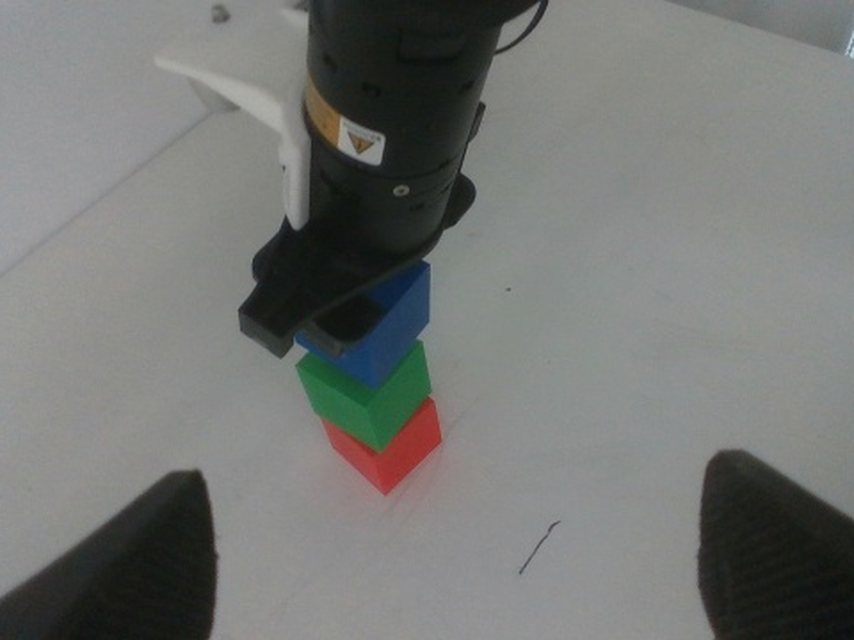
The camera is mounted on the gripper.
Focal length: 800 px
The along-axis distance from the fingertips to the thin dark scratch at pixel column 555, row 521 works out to 30 cm.
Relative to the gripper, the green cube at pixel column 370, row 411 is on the left.
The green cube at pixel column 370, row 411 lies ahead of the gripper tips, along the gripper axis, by 27 cm.
